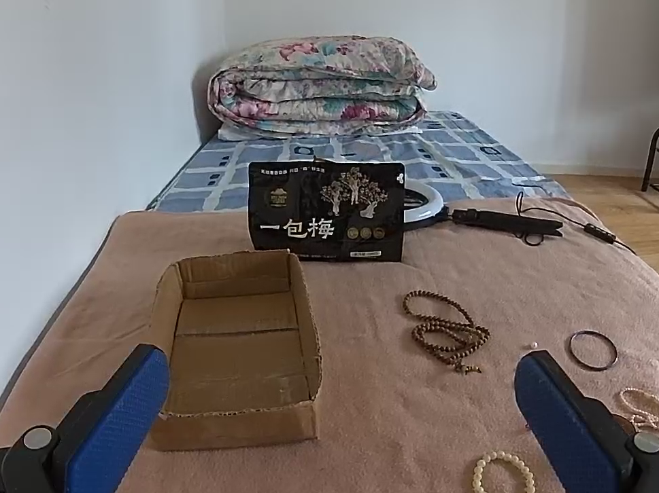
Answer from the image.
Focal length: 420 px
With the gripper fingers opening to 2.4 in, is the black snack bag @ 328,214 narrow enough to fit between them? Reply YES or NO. NO
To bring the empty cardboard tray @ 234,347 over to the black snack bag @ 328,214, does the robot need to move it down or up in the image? up
